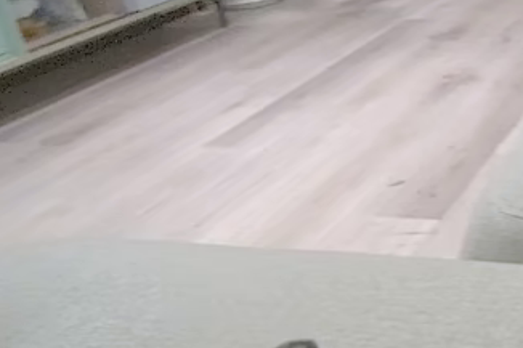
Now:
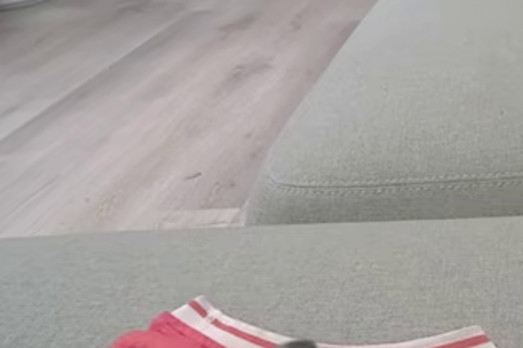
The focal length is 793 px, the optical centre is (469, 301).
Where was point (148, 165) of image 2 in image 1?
[354, 169]
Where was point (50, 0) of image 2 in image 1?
[278, 3]
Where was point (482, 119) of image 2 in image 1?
out of view
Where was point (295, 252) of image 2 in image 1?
out of view
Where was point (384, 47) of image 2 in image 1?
out of view
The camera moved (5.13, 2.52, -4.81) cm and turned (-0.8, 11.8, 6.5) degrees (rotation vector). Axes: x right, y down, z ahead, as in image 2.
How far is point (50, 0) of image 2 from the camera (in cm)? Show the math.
Match in image 1: (278, 3)
Lens distortion: small
Without the rotation = (278, 3) rotated by (0.8, -11.8, -6.5) degrees = (55, 1)
Shift in x = 55 − 50 = 5 px, too small to triangulate
Estimated depth ≈ 317.6 cm
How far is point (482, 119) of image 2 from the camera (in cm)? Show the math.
Match in image 1: out of view, so can't triangulate
Estimated depth ≈ 67.5 cm
